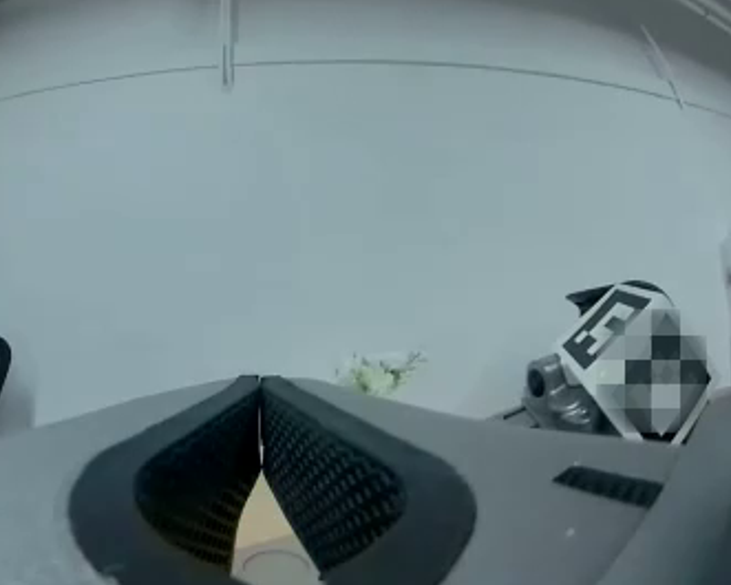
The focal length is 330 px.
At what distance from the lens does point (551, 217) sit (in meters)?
1.279

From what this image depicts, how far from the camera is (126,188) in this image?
3.063ft

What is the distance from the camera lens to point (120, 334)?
0.903 m

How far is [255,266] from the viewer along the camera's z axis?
3.345 ft

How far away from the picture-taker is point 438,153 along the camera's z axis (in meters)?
1.199

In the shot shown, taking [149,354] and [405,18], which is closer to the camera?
[149,354]

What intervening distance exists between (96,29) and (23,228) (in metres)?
1.074

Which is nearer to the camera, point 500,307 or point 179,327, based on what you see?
point 179,327

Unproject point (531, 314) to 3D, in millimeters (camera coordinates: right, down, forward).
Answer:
(581, 91, 1215)

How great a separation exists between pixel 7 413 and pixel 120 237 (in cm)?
82.3

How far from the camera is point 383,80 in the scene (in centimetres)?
118.6

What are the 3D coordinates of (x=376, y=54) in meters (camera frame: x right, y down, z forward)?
(0.104, -0.972, 1.195)

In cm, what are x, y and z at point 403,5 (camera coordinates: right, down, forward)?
(27.5, -131.5, 126.1)

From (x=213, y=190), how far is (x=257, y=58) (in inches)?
24.51

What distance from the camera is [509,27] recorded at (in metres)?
1.377

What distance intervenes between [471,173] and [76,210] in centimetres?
149.0

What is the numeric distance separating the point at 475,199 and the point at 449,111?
373 mm

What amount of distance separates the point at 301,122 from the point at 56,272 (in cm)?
107.6

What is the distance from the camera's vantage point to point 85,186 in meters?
0.893

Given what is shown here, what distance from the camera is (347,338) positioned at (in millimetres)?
1066

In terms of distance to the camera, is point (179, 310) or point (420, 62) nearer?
point (179, 310)
